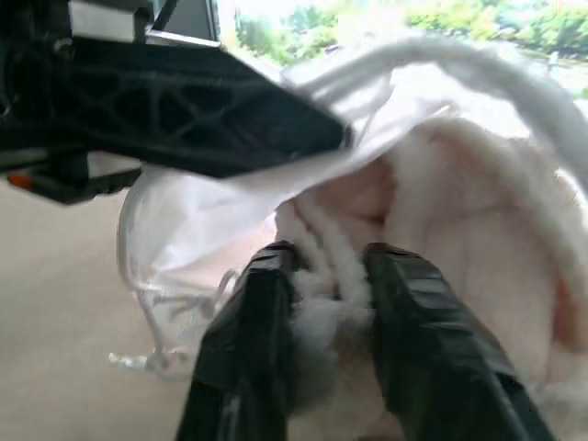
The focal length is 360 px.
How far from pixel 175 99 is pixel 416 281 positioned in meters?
0.060

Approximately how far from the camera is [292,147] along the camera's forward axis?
77 mm

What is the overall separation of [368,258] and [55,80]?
7.8 cm

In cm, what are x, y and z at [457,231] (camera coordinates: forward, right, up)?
(9.2, 4.3, -0.3)

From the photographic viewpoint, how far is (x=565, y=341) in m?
0.076

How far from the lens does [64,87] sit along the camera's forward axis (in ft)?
0.256

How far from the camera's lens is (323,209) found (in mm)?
97

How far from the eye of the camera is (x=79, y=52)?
77mm

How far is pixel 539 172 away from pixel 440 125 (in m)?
0.024

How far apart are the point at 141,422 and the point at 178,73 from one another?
0.097 m

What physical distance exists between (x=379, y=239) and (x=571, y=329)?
0.045m

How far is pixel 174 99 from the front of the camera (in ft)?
0.244

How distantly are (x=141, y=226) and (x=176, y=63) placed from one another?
49 mm

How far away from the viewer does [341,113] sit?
86 millimetres

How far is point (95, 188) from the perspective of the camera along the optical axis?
8.8cm

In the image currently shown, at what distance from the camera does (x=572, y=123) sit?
0.236ft

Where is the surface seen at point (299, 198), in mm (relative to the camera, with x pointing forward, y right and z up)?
(100, 3, 6)

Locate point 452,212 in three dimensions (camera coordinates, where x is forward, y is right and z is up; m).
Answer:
(0.092, 0.042, 0.002)
